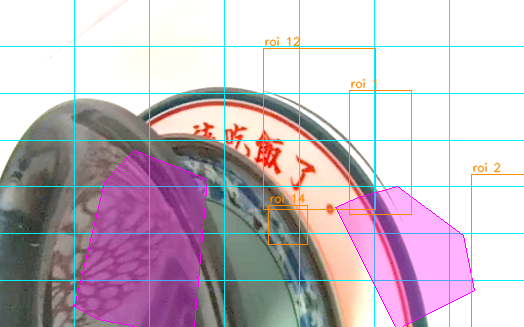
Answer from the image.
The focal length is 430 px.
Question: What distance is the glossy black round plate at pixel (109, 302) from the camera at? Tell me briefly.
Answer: 13.9 centimeters.

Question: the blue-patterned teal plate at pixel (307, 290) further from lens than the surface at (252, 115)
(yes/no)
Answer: no

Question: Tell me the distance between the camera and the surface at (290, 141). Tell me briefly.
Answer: Roughly 15.4 centimeters.

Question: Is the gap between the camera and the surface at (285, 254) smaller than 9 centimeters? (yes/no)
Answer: no

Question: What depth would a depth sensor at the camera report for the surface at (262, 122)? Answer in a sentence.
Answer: It's 16.1 centimeters away.

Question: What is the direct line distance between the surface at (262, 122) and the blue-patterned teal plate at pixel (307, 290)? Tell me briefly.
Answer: Best guess: 6.0 centimeters.

